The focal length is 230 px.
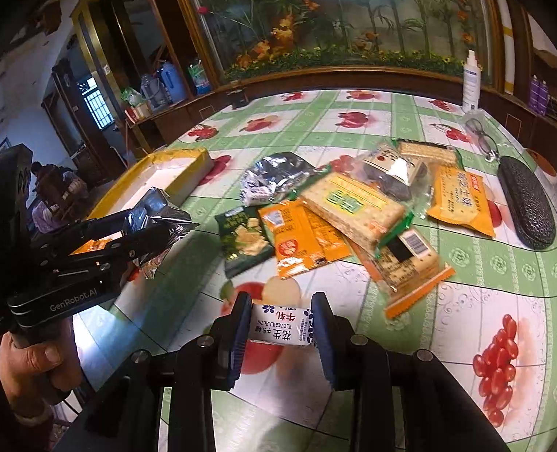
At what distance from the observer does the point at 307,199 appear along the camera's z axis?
7.75 inches

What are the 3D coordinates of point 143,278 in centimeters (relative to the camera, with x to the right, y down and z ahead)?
(-16.3, 6.0, 23.0)

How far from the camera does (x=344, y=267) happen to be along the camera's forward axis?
0.182 meters

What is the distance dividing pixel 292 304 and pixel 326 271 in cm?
4.1

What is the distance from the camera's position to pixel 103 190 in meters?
2.845

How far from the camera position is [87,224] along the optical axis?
15.4 centimetres

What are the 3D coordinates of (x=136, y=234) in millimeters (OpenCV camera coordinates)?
(-104, 5, 140)

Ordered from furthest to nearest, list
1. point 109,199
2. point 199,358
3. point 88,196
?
point 88,196 → point 109,199 → point 199,358

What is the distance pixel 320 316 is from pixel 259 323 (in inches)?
1.35

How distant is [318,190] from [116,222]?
0.640 feet

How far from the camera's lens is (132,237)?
13.6 centimetres

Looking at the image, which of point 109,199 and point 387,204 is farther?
point 109,199

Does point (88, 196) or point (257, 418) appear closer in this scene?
point (257, 418)

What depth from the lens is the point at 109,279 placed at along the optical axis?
0.098 meters

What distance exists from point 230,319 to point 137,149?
100.22 inches

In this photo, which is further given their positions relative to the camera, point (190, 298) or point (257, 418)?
point (190, 298)

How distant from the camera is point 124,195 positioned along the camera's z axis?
1.235 ft

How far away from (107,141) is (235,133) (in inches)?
147.08

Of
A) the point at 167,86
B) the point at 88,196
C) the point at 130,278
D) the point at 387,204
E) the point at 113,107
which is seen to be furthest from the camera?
the point at 88,196

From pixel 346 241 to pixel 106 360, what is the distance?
287mm

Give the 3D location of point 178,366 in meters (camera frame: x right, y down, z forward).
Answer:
(-0.033, 0.046, 0.058)

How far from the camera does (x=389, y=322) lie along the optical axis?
0.139 m

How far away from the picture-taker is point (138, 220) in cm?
17.2
